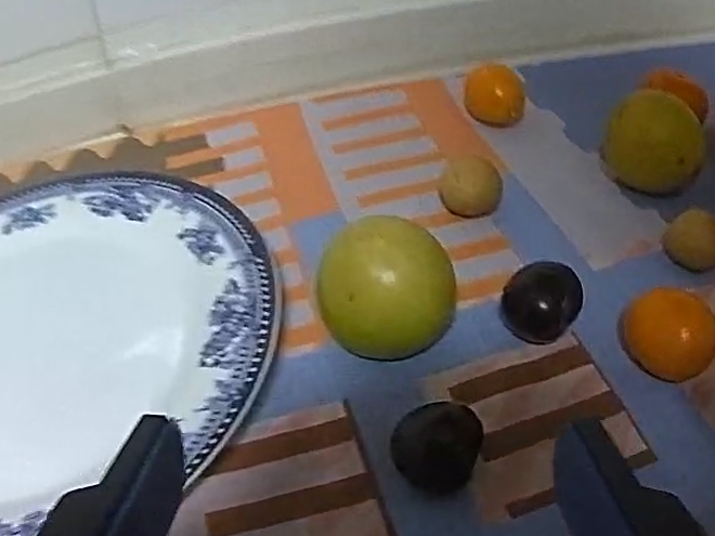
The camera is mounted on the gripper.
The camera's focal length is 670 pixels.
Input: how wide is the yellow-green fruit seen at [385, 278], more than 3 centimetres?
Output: Yes
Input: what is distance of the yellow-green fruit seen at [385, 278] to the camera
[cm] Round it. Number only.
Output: 22
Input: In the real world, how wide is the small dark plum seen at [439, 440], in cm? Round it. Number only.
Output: 3
